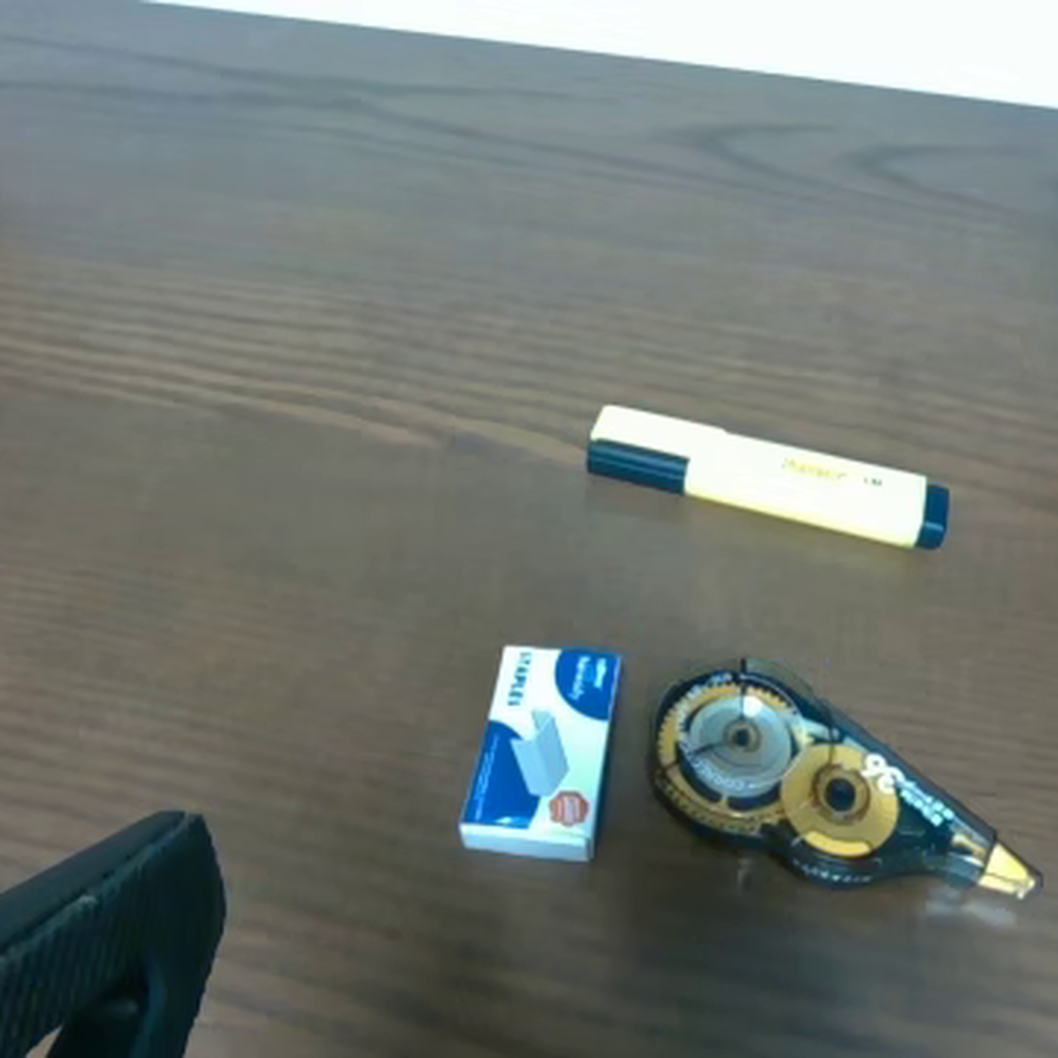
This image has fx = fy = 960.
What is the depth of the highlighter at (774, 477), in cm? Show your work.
True size ≈ 11.7 cm
Edges: (591, 434), (948, 519)
Size in the image = √((948 - 591)² + (519 - 434)²) = 367 px
Distance = focal length · true size / size in the image = 960 · 11.7 / 367 = 30.6 cm
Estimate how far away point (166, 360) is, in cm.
34.4
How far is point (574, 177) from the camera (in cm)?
45.3
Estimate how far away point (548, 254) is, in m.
0.41
